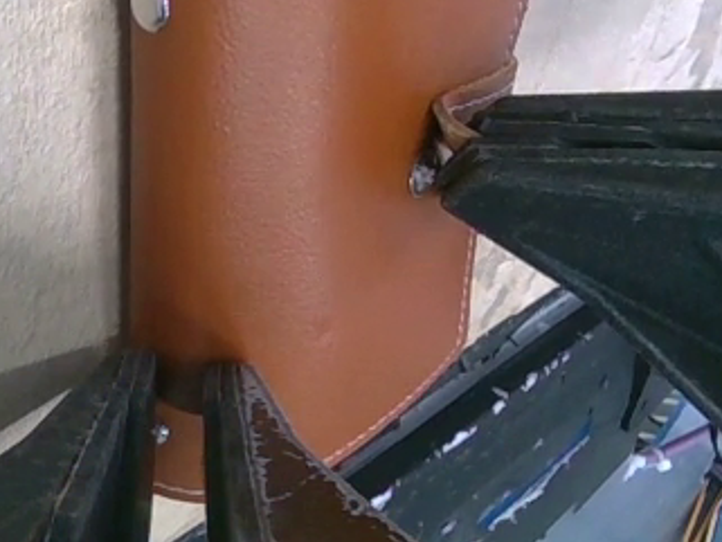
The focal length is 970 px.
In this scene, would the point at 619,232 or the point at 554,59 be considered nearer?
the point at 619,232

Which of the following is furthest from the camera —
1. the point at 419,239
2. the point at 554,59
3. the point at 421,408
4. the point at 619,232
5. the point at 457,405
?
the point at 457,405

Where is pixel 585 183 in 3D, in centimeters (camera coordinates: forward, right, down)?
(14.3, 3.1, -1.3)

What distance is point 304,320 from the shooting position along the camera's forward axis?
0.153 m

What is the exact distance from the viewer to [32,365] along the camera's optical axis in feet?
0.457

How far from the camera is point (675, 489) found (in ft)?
2.363

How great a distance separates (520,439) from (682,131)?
0.765 feet

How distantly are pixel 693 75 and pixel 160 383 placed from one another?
25.0 centimetres

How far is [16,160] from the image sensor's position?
0.118 meters

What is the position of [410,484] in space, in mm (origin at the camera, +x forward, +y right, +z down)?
(295, 14, 63)

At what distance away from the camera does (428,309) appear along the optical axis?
0.613ft

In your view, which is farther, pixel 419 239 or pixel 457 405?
pixel 457 405

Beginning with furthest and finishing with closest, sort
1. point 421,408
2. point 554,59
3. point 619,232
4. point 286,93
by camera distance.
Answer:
point 421,408 > point 554,59 > point 619,232 > point 286,93

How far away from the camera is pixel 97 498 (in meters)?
0.087

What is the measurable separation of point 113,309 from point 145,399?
25mm

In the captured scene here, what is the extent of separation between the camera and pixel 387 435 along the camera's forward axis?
0.285 m

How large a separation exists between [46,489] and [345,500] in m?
0.028

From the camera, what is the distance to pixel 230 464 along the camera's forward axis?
9.7cm

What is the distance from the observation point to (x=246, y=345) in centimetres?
14.9

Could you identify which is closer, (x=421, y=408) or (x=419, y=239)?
(x=419, y=239)

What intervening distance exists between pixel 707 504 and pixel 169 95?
31.50 inches

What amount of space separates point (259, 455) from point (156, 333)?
54 mm

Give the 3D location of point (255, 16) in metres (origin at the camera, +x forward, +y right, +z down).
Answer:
(0.119, -0.013, -0.032)
